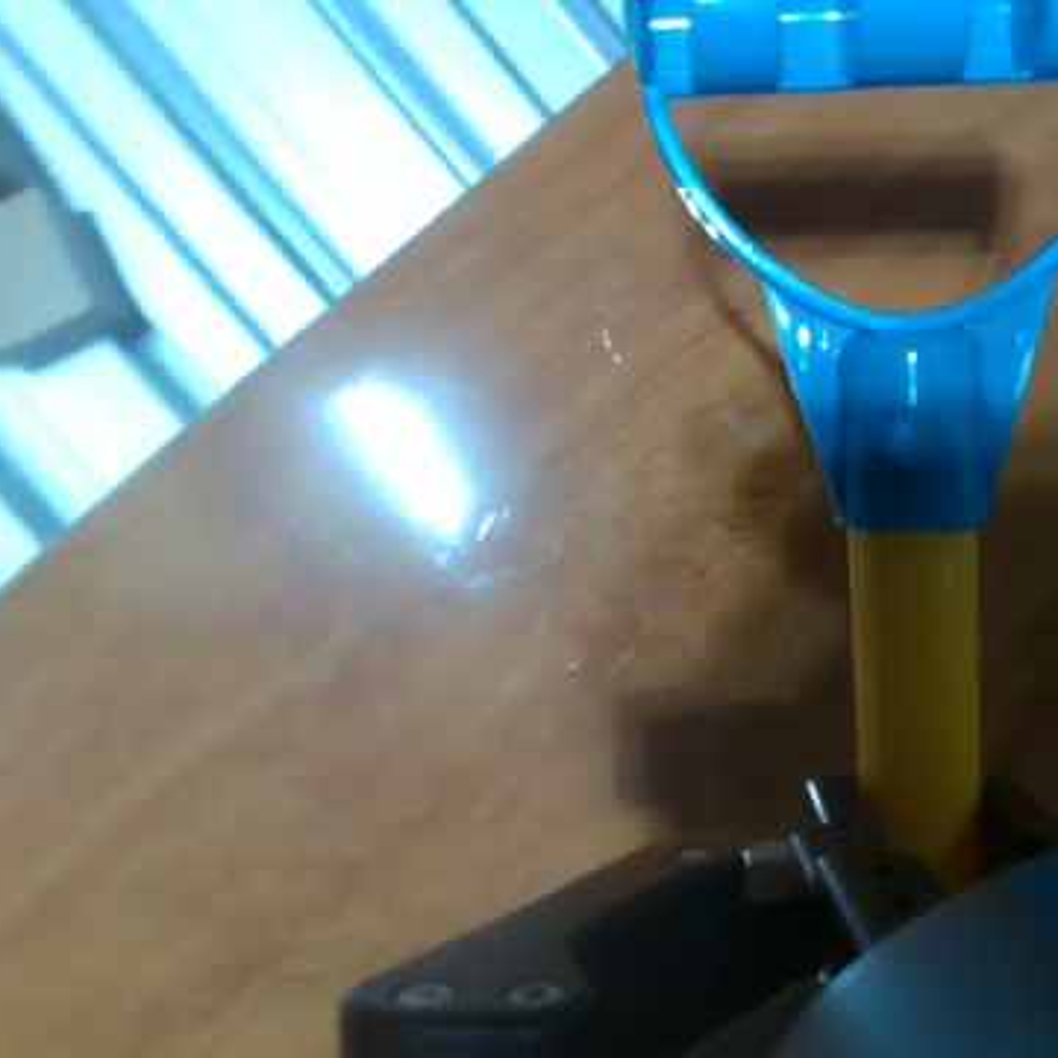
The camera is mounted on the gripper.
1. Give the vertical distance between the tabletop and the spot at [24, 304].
3.2 centimeters
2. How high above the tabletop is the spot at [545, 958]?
22.4 centimeters
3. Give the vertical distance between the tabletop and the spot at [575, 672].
0.0 centimeters
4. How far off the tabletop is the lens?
33.8 centimeters
